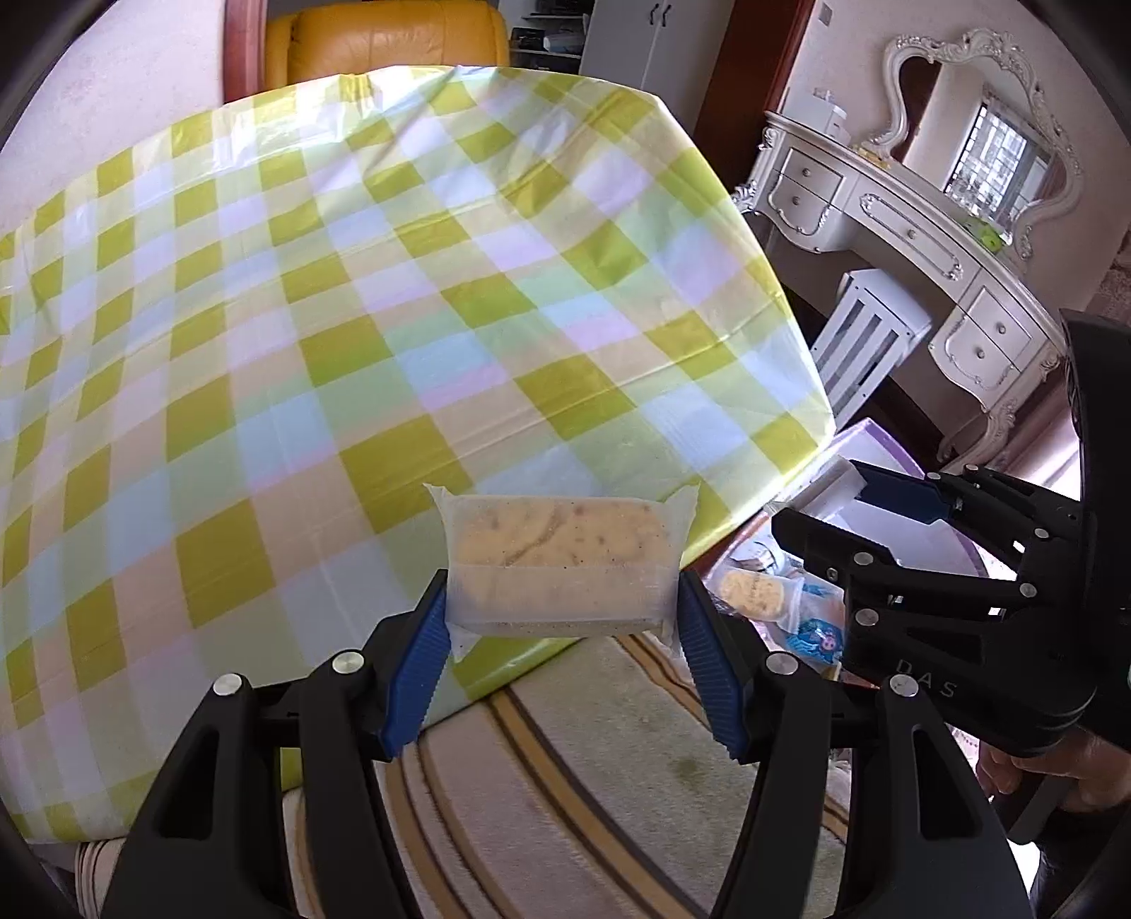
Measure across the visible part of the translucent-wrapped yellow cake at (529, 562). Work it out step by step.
Actual span ≈ 6.0 cm
Opposite edges: (448, 562), (678, 564)
Apparent span = √((678 − 448)² + (564 − 562)²) = 230 px
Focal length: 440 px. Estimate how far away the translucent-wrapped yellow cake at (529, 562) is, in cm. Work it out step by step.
Depth = focal length × actual span / apparent span = 440 × 6.0 / 230 = 11.5 cm
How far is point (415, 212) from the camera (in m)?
0.35
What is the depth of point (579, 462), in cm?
23.6
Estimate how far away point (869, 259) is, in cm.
114.9
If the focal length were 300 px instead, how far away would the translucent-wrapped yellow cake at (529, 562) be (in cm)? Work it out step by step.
Depth = focal length × actual span / apparent span = 300 × 6.0 / 230 = 7.8 cm
